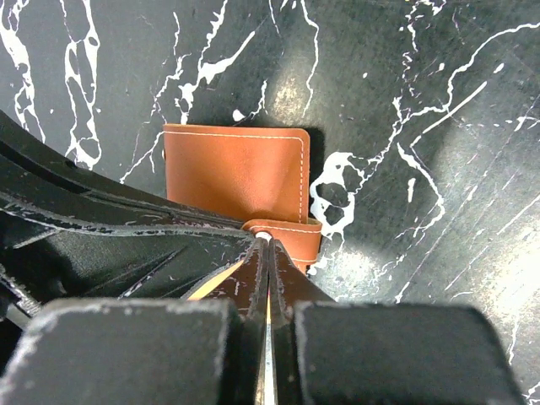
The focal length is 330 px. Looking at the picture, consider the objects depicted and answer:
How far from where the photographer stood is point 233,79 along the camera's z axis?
0.163 metres

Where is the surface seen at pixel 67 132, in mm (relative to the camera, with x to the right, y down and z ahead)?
(-132, -47, 210)

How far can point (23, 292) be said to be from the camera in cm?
9.7

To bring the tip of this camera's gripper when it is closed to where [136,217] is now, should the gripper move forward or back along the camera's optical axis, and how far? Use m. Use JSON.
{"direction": "back", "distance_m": 0.030}

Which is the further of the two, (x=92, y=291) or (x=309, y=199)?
(x=309, y=199)

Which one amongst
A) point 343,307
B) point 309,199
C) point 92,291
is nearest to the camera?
point 343,307

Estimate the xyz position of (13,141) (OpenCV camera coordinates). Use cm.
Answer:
(-8.3, -2.1, 10.4)

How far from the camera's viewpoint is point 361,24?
5.42 inches

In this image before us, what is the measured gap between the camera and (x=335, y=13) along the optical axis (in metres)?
0.140

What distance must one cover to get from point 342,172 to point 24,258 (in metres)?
0.128

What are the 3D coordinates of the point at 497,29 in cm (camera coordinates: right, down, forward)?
(8.4, -6.7, 12.3)

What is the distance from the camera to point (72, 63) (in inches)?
7.61

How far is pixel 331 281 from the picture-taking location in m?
0.176

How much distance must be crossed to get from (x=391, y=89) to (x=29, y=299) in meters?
0.153

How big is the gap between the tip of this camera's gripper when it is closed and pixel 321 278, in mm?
44

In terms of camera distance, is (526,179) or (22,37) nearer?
(526,179)

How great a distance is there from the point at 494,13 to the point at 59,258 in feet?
0.589

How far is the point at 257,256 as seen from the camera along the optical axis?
0.118 meters

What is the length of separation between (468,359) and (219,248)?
0.124 meters

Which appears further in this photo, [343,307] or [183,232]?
[183,232]

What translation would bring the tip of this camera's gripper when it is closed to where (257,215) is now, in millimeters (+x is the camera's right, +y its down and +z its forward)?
(-6, -15, 12)

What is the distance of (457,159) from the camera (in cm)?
14.0

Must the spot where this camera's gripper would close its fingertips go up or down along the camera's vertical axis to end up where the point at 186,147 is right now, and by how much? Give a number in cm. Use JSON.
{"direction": "up", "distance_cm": 4.8}

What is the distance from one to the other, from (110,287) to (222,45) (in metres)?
0.120

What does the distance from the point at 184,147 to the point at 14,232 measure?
3.32 inches

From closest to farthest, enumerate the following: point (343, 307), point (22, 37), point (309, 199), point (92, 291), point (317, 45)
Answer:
point (343, 307)
point (92, 291)
point (317, 45)
point (309, 199)
point (22, 37)

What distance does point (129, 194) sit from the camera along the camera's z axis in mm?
129
